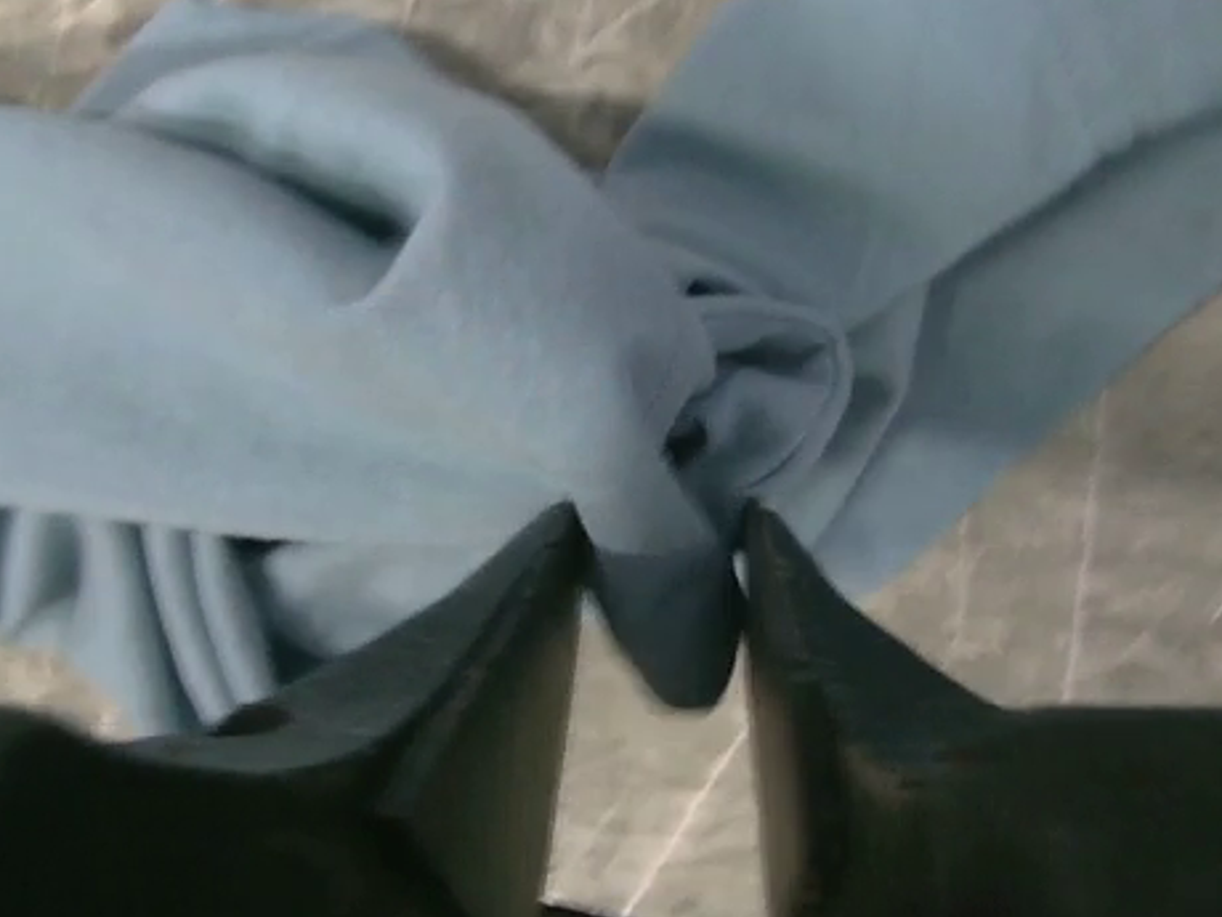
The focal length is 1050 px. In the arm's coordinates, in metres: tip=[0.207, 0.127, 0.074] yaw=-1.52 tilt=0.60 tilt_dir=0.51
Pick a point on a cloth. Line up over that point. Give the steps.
Cloth: at (211, 360)
Going straight down, the gripper lands at: (658, 531)
Offset right in the image ≈ -0.069 m
Offset up in the image ≈ 0.021 m
Image right, in the arm's axes = (cos(yaw), sin(yaw)) = (cos(-1.52), sin(-1.52)) = (0.051, -0.999)
Image up, in the arm's axes = (-sin(yaw), cos(yaw)) = (0.999, 0.051)
Move = offset right × image right + offset up × image up = -0.069 × (0.051, -0.999) + 0.021 × (0.999, 0.051) = (0.017, 0.070) m
Goal = tip + move = (0.207, 0.127) + (0.017, 0.070) = (0.224, 0.197) m
Length of the move = √(0.017² + 0.070²) = 0.072 m
Lined up before the move (within 0.02 m)? 0.072 ≥ 0.02, so no
